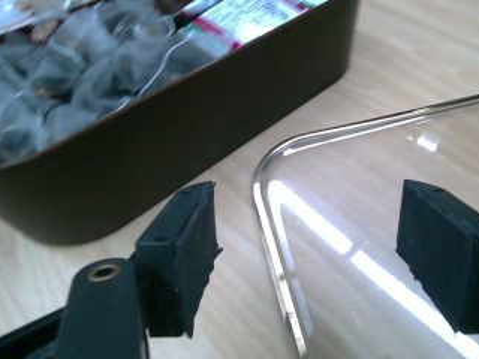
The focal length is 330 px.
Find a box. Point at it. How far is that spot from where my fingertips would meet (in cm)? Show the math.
Where the fingertips would meet: pixel (305, 198), depth ~ 11.2 cm
Box: pixel (66, 195), depth ~ 13.6 cm
Forward = object depth - fingertip depth = 13.6 - 11.2 = 2.4 cm
Right of the fingertips ~ -9.8 cm
Down from the fingertips ~ 0.0 cm
Straight-line distance = sqrt(forward**2 + right**2 + down**2) = sqrt(2.4**2 + (-9.8)**2 + 0.0**2) = 10.1 cm
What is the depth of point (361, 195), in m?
0.18
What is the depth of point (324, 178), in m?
0.18
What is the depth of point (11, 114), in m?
0.14
